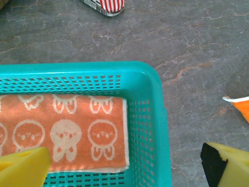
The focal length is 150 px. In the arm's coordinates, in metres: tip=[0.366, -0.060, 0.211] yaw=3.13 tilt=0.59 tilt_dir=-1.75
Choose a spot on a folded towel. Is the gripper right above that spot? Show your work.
Folded towel: at (62, 132)
Where the gripper would land: (115, 127)
Error right in the picture ≈ -0.086 m
Error up in the picture ≈ -0.007 m
Picture right, in the arm's axes = (cos(yaw), sin(yaw)) = (cos(3.13), sin(3.13)) = (-1.000, 0.012)
Picture up, in the arm's axes = (-sin(yaw), cos(yaw)) = (-0.012, -1.000)
Move = error right * picture right + error up * picture up = -0.086 * (-1.000, 0.012) + (-0.007) * (-0.012, -1.000) = (0.086, 0.006) m
Target = tip + move = (0.366, -0.060) + (0.086, 0.006) = (0.452, -0.054) m
Distance to move = sqrt(0.086^2 + 0.006^2) = 0.086 m
Lined up (within 0.02 m)? 0.086 >= 0.02, so no
